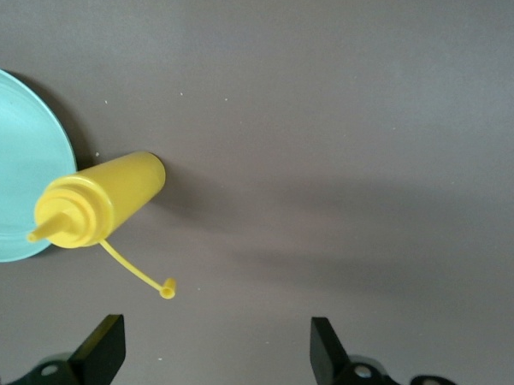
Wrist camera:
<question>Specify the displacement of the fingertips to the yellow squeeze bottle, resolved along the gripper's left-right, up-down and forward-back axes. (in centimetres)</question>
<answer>left: 8.2 centimeters; up: 5.6 centimeters; forward: 3.8 centimeters</answer>
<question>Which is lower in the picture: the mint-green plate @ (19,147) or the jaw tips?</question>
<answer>the jaw tips</answer>
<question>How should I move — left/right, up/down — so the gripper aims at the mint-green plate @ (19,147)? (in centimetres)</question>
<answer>left: 21.1 centimeters; up: 9.8 centimeters</answer>
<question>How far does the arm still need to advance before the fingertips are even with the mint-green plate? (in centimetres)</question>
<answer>about 17.9 centimeters</answer>
